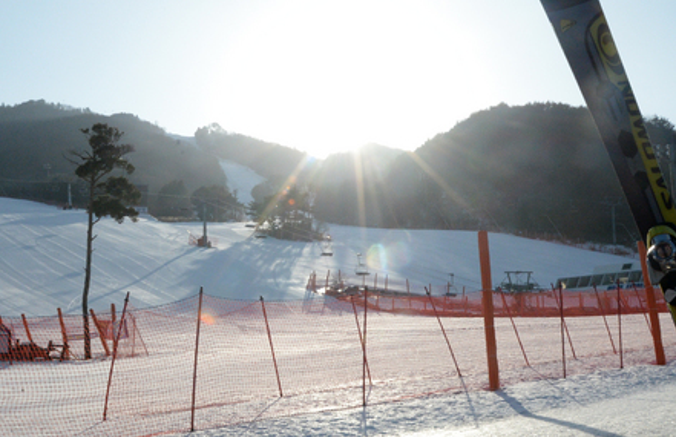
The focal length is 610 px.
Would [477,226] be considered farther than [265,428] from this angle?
Yes

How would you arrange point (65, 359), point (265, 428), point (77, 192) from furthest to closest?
1. point (77, 192)
2. point (65, 359)
3. point (265, 428)

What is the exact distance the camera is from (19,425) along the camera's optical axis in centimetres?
769

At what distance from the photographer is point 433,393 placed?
8480 mm

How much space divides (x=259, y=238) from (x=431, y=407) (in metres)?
47.0

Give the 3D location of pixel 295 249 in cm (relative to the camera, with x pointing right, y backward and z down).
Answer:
(-355, -5000, 248)

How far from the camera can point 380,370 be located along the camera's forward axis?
1131 cm

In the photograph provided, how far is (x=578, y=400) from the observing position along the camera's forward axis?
766 cm

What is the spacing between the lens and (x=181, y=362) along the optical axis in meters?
13.8

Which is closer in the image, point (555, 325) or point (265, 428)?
point (265, 428)

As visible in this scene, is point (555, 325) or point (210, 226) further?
point (210, 226)

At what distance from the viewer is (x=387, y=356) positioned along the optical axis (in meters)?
13.3

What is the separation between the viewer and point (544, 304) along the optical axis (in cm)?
2799

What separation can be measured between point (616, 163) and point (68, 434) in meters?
6.65

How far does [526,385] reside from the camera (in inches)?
347

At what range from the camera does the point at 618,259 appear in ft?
168

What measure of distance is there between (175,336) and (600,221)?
65.6m

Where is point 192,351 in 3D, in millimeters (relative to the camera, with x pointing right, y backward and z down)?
(-3807, -15955, 3469)

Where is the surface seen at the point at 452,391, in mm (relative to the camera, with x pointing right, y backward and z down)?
(1536, -8562, 2333)

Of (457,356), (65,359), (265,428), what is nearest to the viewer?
(265,428)

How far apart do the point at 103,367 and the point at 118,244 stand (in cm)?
2927

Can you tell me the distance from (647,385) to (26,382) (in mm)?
10752

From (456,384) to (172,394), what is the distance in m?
4.37
